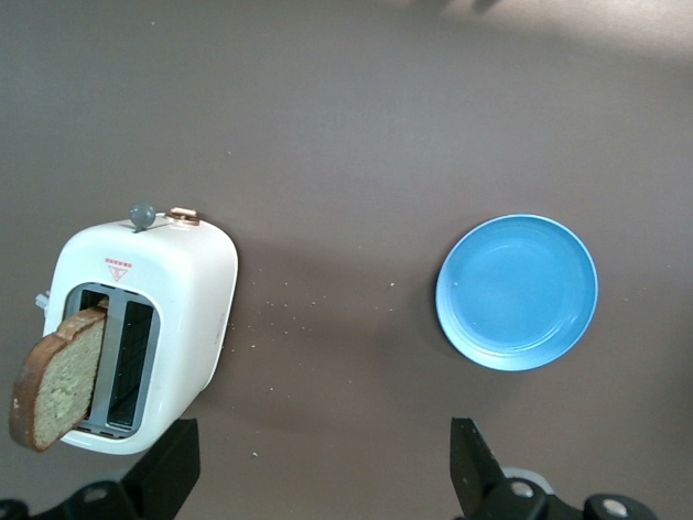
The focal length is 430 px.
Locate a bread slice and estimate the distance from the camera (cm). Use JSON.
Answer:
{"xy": [57, 377], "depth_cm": 34.5}

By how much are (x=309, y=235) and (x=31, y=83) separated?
37.5 centimetres

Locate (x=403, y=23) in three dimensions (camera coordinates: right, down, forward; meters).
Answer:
(0.067, -0.276, 0.498)

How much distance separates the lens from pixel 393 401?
0.570 metres

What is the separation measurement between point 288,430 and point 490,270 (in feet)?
1.128

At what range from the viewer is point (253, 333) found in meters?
0.557

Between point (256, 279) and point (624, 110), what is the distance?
19.58 inches

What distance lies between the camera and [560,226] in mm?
509

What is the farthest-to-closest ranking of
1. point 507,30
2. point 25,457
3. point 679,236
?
1. point 25,457
2. point 679,236
3. point 507,30

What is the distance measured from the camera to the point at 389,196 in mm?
529

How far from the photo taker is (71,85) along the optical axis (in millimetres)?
513

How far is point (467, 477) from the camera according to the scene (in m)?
0.124

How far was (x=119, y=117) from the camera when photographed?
0.518 meters

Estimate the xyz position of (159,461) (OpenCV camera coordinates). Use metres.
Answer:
(-0.053, 0.057, 0.120)

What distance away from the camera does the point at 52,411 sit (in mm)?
351

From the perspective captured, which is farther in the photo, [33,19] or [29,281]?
[29,281]

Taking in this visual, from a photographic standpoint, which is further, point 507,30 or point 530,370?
point 530,370

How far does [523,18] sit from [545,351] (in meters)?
0.407
